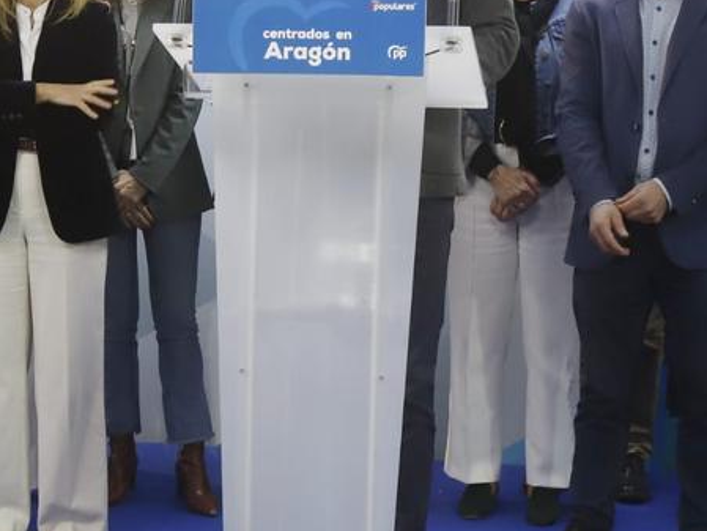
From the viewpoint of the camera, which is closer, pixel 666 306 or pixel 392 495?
pixel 392 495

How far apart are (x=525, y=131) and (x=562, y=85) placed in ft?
1.39

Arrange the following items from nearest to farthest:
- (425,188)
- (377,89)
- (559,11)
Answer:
(377,89) → (425,188) → (559,11)

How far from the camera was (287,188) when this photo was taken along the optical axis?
223 cm

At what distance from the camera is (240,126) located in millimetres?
2215

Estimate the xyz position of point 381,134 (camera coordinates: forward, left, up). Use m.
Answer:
(2.18, -0.05, 0.22)

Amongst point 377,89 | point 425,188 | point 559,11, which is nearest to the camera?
point 377,89

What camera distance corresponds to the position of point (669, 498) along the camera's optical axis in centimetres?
402

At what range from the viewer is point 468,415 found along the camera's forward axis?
12.4 feet

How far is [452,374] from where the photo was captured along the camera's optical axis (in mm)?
3820

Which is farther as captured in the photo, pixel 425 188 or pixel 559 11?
pixel 559 11

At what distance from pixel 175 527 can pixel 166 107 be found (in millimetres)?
1158

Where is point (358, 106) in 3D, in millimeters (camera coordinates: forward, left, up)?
(2178, -8, 266)

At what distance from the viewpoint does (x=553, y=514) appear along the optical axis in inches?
147

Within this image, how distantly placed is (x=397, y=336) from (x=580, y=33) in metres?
1.26

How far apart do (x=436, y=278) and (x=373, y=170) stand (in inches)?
26.6

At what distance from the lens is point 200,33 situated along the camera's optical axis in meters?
2.14

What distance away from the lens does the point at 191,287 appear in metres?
3.88

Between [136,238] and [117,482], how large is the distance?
0.72m

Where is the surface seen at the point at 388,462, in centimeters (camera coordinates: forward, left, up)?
(228, -6, -34)

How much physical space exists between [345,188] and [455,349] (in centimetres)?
167

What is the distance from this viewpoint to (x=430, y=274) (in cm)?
282
